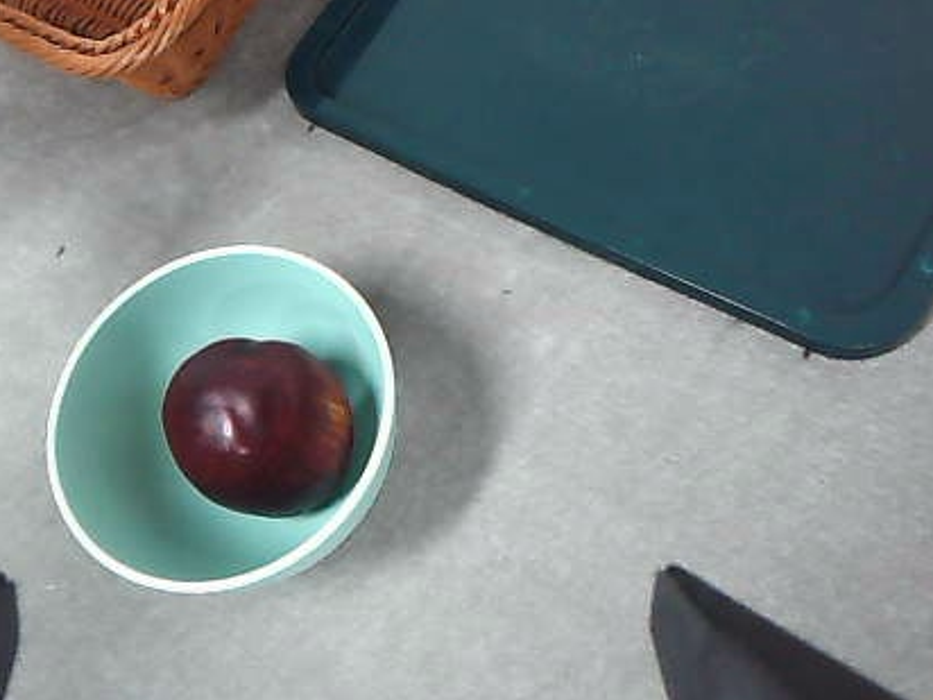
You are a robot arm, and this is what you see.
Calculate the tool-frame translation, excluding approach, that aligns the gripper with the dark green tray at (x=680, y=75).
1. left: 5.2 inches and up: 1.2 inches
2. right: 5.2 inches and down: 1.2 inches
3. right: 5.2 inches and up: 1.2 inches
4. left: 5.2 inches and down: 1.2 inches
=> 3
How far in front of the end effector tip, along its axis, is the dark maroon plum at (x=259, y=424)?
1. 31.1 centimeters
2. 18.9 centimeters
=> 2
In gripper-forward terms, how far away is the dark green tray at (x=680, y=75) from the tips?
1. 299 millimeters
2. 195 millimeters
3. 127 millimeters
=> 1
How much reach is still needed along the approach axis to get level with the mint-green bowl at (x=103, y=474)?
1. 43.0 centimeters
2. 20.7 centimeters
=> 2
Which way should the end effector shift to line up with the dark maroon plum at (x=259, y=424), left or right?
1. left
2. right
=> 1
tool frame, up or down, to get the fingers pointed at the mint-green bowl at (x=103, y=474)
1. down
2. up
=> 1
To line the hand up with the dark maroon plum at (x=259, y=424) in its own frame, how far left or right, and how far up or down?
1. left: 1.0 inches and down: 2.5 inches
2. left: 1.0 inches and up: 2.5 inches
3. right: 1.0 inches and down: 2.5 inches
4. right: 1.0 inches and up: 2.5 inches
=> 1
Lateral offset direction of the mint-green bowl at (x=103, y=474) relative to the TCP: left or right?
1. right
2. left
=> 2
